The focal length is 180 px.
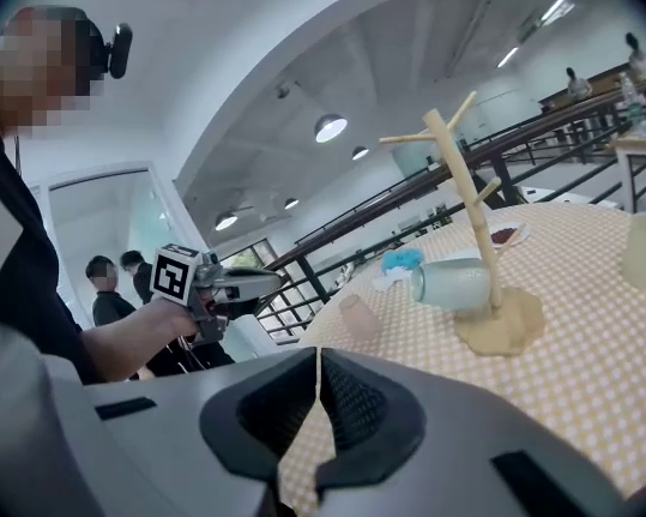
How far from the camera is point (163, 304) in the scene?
0.22m

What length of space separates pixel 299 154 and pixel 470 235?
5.30m

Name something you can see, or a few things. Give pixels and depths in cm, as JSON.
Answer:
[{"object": "pink cup", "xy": [360, 318], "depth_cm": 41.0}]

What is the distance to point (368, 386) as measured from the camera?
0.07 meters

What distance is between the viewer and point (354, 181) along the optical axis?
19.536 ft

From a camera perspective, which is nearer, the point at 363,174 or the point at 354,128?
the point at 354,128

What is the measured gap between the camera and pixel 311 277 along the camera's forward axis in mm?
1316

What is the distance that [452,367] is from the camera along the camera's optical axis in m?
0.23

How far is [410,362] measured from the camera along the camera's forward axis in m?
0.28

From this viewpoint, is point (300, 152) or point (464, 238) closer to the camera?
point (464, 238)

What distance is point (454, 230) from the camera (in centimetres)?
62.7

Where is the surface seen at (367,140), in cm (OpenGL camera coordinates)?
(138.2, 365.9, -498.5)

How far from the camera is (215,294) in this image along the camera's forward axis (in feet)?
0.76

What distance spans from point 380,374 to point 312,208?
22.307 feet

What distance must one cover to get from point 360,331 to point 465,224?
60.7cm

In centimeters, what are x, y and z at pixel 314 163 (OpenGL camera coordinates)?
(-26.5, 305.1, -543.4)

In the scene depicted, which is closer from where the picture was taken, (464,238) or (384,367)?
(384,367)

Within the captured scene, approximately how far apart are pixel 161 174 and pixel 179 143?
0.33 m
